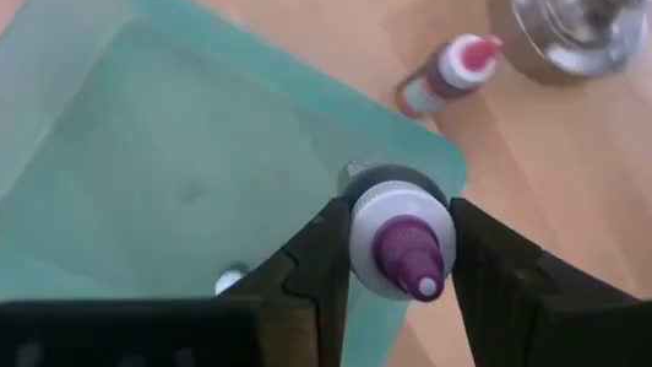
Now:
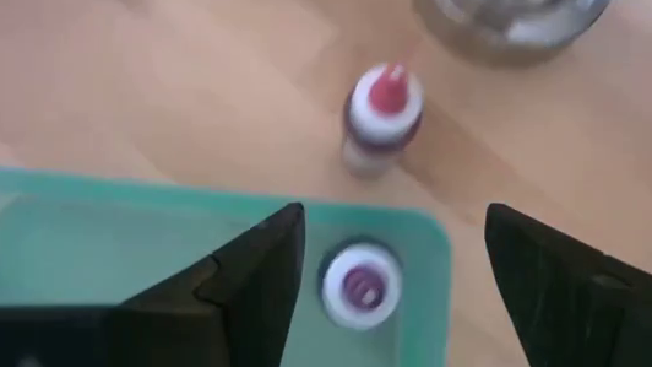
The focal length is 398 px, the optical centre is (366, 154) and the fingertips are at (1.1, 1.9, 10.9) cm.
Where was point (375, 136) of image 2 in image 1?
[453, 80]
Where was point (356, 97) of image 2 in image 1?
[451, 49]
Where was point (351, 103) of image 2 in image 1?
[443, 52]
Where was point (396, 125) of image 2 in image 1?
[471, 78]
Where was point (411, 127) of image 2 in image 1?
[478, 84]
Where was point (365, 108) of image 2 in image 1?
[456, 58]
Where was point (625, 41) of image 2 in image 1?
[625, 97]
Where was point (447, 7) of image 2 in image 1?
[515, 14]
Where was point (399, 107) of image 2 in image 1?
[480, 66]
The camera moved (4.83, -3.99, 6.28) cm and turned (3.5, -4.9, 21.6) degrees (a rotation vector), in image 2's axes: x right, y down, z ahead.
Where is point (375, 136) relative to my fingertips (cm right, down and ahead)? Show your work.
In image 1: (453, 80)
Lens distortion: small
Without the rotation = (453, 80) rotated by (-3.5, 4.9, -21.6) degrees = (458, 70)
Parallax in x = 458 - 375 = 83 px
Pixels from centre = 458 - 366 = 92 px
Depth = (focal length * move right - pixels from centre * move ahead) / parallax = (398 * 4.83 - 92 * 6.28) / 83 = (1922.34 - 577.76) / 83 = 1344.58 / 83 = 16.2 cm
Right of the camera = (x - centre x) * depth / focal length = (375 - 366) * 16.2 / 398 = 0.4 cm
Down from the camera = (y - centre y) * depth / focal length = (136 - 154) * 16.2 / 398 = -0.7 cm
Offset = (right, down, depth) - fingertips = (0.4, -0.7, 16.2) - (1.1, 1.9, 10.9) = (-0.7, -2.6, 5.3) cm
Would closing now pinch that exact spot? no
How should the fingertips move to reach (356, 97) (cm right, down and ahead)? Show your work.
In image 1: (451, 49)
Lens distortion: small
Without the rotation = (451, 49) rotated by (-3.5, 4.9, -21.6) degrees = (444, 42)
Parallax in x = 444 - 356 = 88 px
Pixels from centre = 444 - 366 = 78 px
Depth = (focal length * move right - pixels from centre * move ahead) / parallax = (398 * 4.83 - 78 * 6.28) / 88 = (1922.34 - 489.84) / 88 = 1432.5 / 88 = 16.3 cm
Right of the camera = (x - centre x) * depth / focal length = (356 - 366) * 16.3 / 398 = -0.4 cm
Down from the camera = (y - centre y) * depth / focal length = (97 - 154) * 16.3 / 398 = -2.3 cm
Offset = (right, down, depth) - fingertips = (-0.4, -2.3, 16.3) - (1.1, 1.9, 10.9) = (-1.5, -4.2, 5.4) cm
Would closing now pinch that exact spot? no
